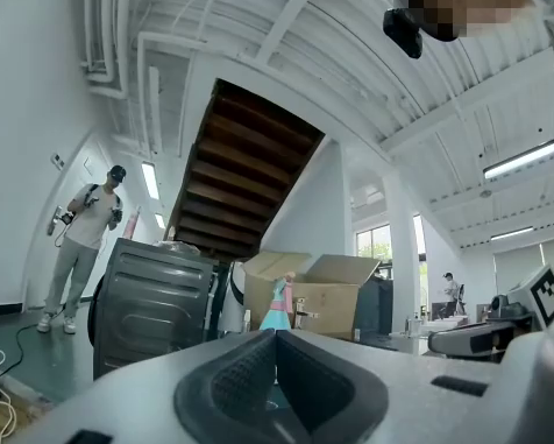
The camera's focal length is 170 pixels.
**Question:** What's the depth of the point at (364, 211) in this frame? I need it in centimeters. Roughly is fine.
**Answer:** 357

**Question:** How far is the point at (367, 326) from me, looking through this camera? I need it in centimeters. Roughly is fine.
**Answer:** 132

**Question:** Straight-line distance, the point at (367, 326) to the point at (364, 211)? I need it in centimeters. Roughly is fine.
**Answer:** 275

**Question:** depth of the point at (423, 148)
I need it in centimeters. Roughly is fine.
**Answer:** 187

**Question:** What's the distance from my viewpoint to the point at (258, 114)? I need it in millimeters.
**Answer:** 1674

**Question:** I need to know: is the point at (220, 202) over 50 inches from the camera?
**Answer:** Yes.

